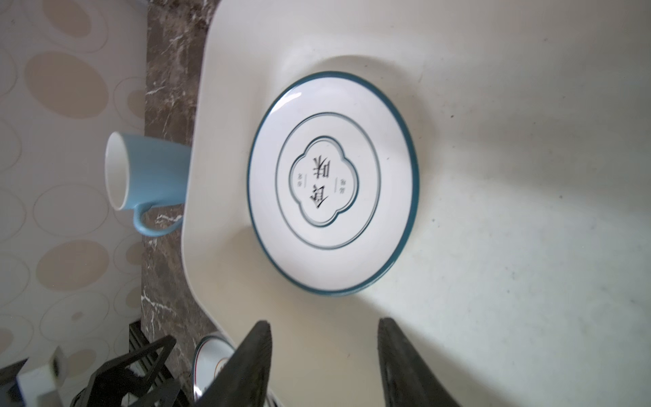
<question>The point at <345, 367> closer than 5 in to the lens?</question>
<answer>No.</answer>
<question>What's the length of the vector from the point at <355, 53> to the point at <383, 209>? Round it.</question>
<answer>5 in.</answer>
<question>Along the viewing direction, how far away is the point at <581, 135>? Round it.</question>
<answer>5 in.</answer>
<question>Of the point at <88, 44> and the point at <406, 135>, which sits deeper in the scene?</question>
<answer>The point at <88, 44>.</answer>
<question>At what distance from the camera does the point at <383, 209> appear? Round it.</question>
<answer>7 in.</answer>
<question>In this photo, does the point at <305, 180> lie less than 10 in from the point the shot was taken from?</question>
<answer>Yes.</answer>
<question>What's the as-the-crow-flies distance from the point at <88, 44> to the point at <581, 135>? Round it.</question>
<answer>28 in.</answer>
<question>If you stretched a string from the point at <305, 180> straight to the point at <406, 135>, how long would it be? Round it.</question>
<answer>4 in.</answer>
